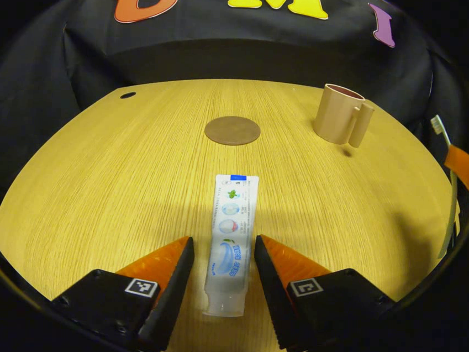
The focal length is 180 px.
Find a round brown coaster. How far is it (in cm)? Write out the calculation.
Location: (232, 130)
Edges: (204, 130), (260, 130)
Size in the image = 260 - 204 = 56 px
Physical size ~ 9.9 cm
Depth = focal length * physical size / size in the image = 180 * 9.9 / 56 = 31.8 cm
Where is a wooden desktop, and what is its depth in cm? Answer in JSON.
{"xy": [106, 187], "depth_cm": 20.9}
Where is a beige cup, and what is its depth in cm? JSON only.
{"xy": [337, 121], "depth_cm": 25.2}
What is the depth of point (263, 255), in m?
0.12
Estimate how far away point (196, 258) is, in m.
0.14
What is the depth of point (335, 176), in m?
0.23
